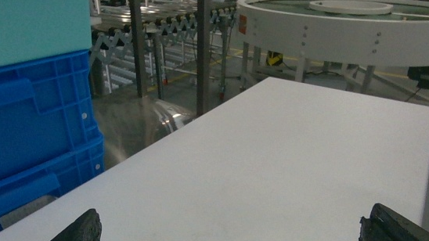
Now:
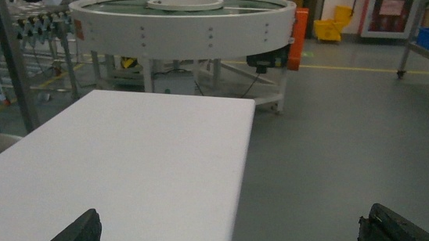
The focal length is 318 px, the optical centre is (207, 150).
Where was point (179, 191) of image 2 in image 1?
[364, 174]
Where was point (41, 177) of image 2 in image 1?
[239, 138]
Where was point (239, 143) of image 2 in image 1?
[422, 146]
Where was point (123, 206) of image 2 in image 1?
[313, 175]
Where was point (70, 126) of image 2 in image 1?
[254, 104]
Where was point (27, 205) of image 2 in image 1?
[233, 156]
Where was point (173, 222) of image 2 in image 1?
[362, 197]
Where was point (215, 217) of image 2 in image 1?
[404, 203]
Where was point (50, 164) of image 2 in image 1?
[244, 130]
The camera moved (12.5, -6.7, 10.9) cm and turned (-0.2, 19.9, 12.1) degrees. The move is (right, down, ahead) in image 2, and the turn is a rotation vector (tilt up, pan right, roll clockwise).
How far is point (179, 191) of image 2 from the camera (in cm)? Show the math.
In image 1: (364, 174)
Lens distortion: small
Without the rotation = (364, 174) rotated by (0.2, -19.9, -12.1) degrees = (244, 151)
Parallax in x = 244 − 179 = 65 px
Pixels from centre = 244 − 207 = 37 px
Depth = (focal length × move right − pixels from centre × move ahead) ÷ parallax = (318 × 12.5 − 37 × 10.9) ÷ 65 = (3975 − 403.3) ÷ 65 = 3571.7 ÷ 65 = 54.9 cm
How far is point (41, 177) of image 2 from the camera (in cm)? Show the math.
In image 1: (239, 138)
Lens distortion: small
Without the rotation = (239, 138) rotated by (0.2, -19.9, -12.1) degrees = (124, 142)
Parallax in x = 124 − 41 = 83 px
Pixels from centre = 124 − 207 = -83 px
Depth = (focal length × move right − pixels from centre × move ahead) ÷ parallax = (318 × 12.5 − (-83) × 10.9) ÷ 83 = (3975 − (-904.7)) ÷ 83 = 4879.7 ÷ 83 = 58.8 cm
